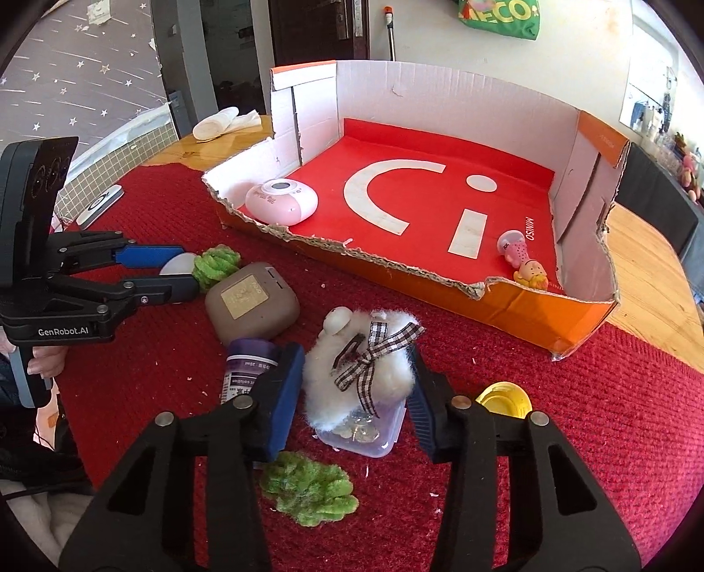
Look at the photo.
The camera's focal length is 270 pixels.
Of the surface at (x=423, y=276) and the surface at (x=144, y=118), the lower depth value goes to the surface at (x=423, y=276).
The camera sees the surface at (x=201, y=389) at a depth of 12.2 cm.
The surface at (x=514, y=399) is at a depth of 10.3 cm.
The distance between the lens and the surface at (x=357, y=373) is 9.6 cm.
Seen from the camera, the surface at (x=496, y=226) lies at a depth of 19.1 cm.
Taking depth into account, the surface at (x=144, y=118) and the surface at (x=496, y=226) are 114.8 cm apart.
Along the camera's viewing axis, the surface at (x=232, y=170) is 19.7 cm out.
